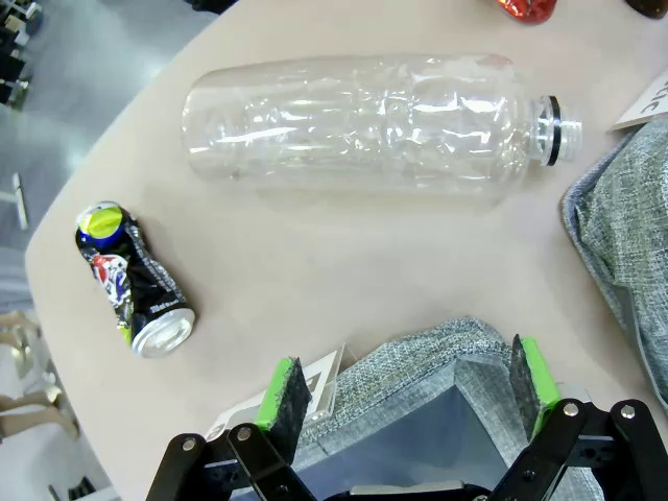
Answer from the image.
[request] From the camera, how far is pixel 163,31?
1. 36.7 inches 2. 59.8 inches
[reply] 2.
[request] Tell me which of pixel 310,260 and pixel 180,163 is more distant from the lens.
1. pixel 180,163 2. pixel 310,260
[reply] 1.
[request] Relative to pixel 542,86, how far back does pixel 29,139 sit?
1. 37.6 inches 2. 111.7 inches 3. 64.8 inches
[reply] 3.
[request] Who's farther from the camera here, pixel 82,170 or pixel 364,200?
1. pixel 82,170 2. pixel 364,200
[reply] 1.
